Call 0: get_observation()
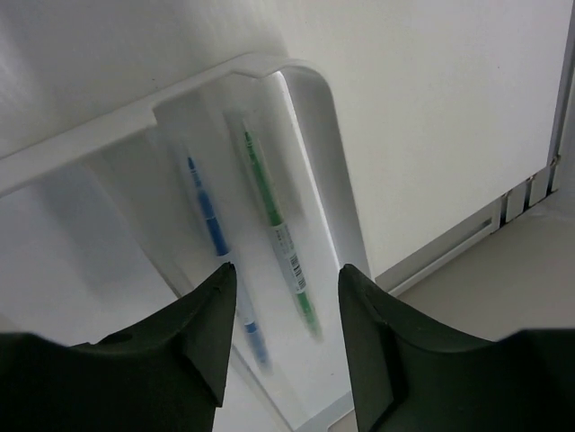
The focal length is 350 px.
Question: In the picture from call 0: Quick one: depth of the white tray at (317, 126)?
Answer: 0.138m

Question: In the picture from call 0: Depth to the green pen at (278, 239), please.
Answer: 0.176m

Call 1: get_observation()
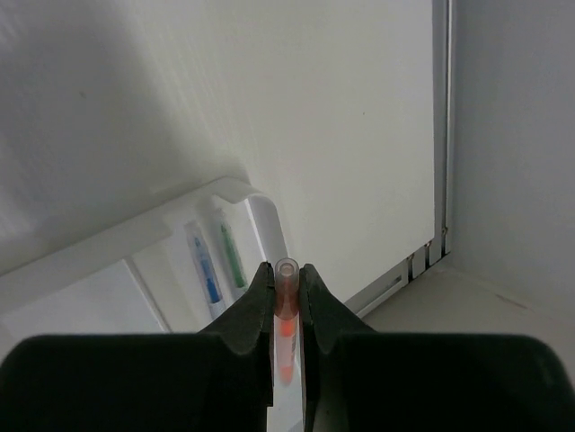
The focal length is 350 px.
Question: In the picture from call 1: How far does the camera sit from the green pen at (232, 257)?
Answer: 0.227m

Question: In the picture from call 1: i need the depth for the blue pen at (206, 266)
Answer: 0.221m

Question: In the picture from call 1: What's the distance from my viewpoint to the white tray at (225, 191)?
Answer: 0.195m

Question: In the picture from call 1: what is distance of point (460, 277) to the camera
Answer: 0.440m

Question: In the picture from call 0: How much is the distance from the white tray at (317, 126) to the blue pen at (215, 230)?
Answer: 0.064m

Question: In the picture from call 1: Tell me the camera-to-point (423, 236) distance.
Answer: 0.356m

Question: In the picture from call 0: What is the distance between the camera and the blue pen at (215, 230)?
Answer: 0.159m

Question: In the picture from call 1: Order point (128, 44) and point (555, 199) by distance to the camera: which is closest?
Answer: point (128, 44)

